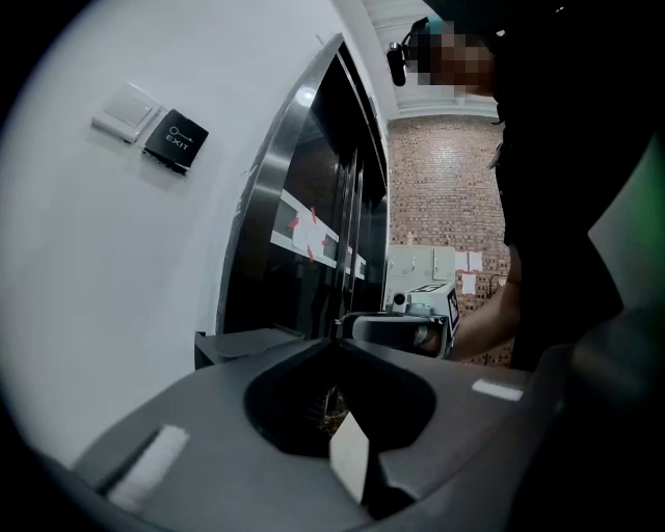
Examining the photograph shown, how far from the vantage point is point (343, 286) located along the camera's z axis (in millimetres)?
540

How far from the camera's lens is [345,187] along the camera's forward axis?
55.7 centimetres
